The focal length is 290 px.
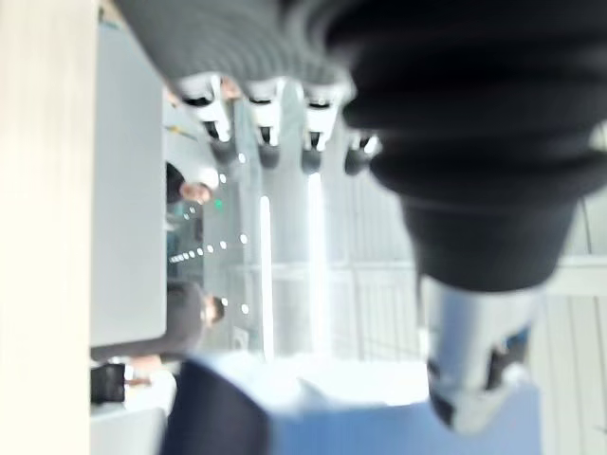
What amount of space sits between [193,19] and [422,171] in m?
0.059

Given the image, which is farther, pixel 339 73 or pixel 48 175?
pixel 48 175

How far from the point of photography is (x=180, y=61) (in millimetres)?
74

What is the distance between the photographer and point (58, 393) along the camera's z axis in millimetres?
309

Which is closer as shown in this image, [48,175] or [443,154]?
[443,154]

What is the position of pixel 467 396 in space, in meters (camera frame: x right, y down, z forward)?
(0.061, 0.063, 0.111)

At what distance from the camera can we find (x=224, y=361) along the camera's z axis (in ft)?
0.473

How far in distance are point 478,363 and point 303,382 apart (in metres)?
0.083

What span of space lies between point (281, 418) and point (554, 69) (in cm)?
14.0

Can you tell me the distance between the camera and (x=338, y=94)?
151mm

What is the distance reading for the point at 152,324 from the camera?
3.161 feet

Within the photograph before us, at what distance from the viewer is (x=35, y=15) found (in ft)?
0.768

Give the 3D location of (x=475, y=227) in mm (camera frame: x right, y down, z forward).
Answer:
(37, -2, 65)

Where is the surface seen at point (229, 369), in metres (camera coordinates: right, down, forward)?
(-0.039, 0.065, 0.138)

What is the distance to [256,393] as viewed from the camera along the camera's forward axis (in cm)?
12.6

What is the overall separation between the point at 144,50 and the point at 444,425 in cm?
19.1

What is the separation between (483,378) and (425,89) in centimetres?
9.7

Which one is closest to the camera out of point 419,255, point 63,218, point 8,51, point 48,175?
point 419,255

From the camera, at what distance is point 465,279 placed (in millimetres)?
69

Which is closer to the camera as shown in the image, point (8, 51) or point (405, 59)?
point (405, 59)

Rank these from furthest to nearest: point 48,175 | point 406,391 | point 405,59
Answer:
point 48,175
point 406,391
point 405,59

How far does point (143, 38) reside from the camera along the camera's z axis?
66mm

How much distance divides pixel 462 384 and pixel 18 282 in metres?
0.319
